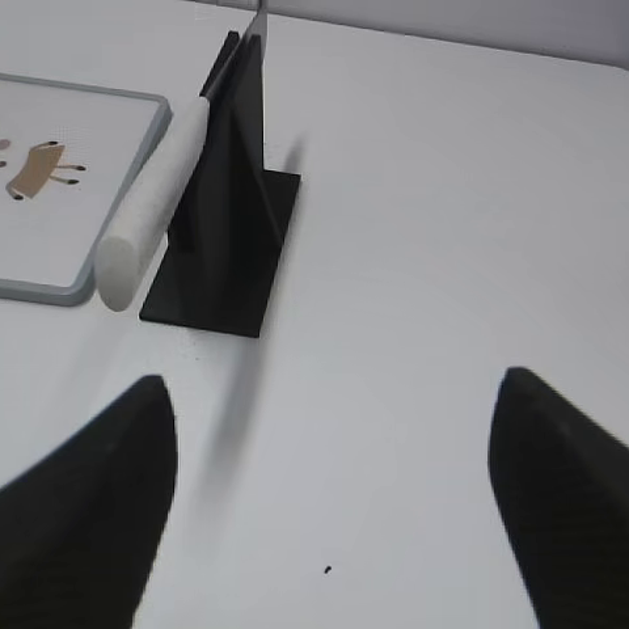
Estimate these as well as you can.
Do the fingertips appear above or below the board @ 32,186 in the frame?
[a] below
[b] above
[a]
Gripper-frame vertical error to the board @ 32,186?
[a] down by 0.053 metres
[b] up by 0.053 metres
[a]
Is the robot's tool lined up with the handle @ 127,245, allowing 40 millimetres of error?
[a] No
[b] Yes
[a]
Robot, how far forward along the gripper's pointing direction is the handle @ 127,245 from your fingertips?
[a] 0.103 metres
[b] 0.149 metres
[b]
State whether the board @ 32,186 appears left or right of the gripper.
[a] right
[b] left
[b]
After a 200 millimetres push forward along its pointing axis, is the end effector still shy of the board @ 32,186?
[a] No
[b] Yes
[b]
